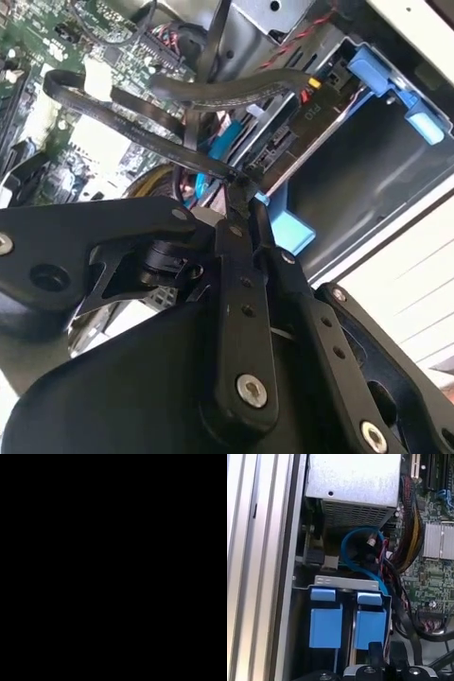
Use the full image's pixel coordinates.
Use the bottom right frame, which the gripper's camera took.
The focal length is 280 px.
If I'm looking through this camera, how far away is the blue-framed disk at x=369, y=629?
188 mm

Which object lies further away from the lens, pixel x=270, y=623 or pixel x=281, y=677?
Pixel x=270, y=623

Work out how far pixel x=231, y=509 is from the camera's viewpoint.
348 mm

Camera-to-pixel x=368, y=626 range?
188 mm

what is distance of pixel x=275, y=580 to the camera
346 mm

How much distance separates the camera from pixel x=395, y=502?
186 mm

